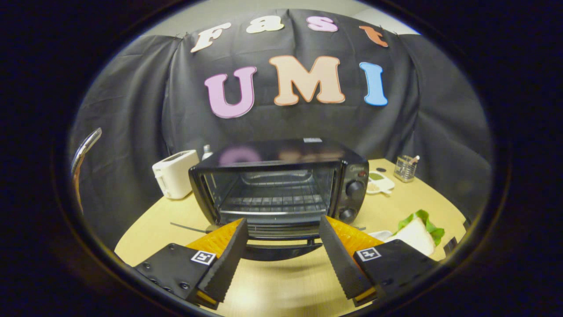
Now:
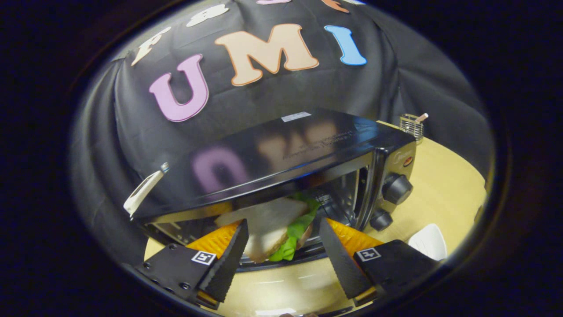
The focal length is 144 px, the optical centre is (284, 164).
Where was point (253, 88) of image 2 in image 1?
[288, 109]
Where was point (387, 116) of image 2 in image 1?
[393, 157]
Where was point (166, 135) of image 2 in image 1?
[207, 124]
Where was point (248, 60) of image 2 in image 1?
[291, 86]
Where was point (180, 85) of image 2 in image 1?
[233, 88]
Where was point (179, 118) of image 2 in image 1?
[223, 114]
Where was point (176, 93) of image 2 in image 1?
[227, 93]
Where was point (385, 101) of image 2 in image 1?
[394, 143]
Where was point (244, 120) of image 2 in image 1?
[274, 132]
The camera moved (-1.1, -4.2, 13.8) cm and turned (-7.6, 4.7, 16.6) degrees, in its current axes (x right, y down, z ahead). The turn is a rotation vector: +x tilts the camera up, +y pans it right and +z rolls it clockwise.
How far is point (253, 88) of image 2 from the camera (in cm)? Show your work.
In image 1: (288, 109)
Lens distortion: too large to triangulate
Depth ≈ 46.2 cm
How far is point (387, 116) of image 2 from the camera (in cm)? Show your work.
In image 1: (393, 157)
Lens distortion: too large to triangulate
Depth ≈ 61.1 cm
